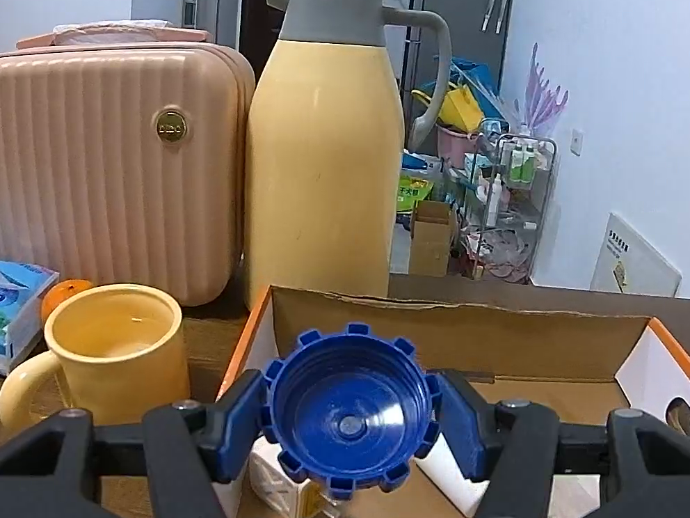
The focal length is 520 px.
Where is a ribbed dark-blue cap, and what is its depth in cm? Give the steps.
Position in the image: (350, 411)
Endpoints: (264, 413), (434, 410)
Size in the image = sqrt((434 - 264)**2 + (413 - 410)**2) = 170 px
Physical size ~ 4.6 cm
Depth = focal length * physical size / size in the image = 520 * 4.6 / 170 = 14.1 cm
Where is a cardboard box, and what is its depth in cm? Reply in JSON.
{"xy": [467, 326], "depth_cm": 40.2}
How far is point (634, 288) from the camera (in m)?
1.254
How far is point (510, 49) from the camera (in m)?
2.601
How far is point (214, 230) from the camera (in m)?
0.430
